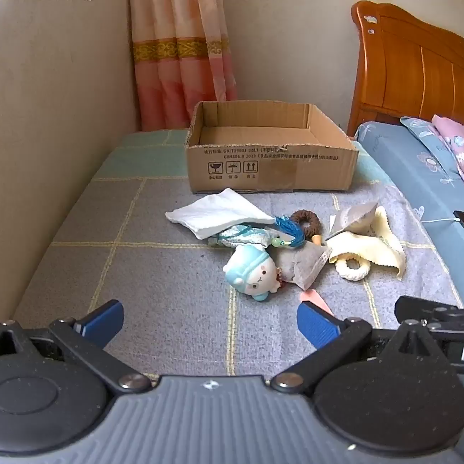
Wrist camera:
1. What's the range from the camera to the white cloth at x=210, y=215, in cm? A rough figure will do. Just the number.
31
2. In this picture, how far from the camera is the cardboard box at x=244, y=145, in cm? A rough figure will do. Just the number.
33
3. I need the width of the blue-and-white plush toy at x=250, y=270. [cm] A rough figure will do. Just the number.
4
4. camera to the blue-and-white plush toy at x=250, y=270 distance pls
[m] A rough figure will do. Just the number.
0.24
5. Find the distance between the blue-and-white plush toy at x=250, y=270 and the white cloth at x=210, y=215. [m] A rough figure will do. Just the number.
0.10
